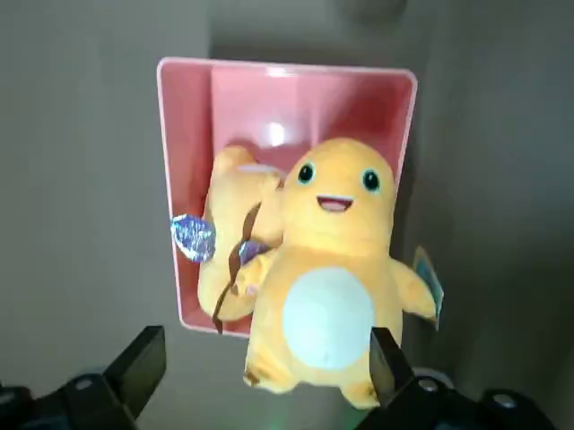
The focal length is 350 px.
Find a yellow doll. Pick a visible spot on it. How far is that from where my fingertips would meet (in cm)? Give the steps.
Where the fingertips would meet: at (270, 332), depth ≈ 15.6 cm
Yellow doll: at (332, 284), depth ≈ 28.9 cm
Forward = object depth − fingertip depth = 28.9 − 15.6 = 13.3 cm
Right of the fingertips ≈ 4.5 cm
Down from the fingertips ≈ 0.3 cm
Distance = √(forward² + right² + down²) = √(13.3² + 4.5² + 0.3²) = 14.0 cm
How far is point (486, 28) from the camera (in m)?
0.364
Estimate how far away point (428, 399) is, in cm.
9.0
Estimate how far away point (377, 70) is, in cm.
30.5
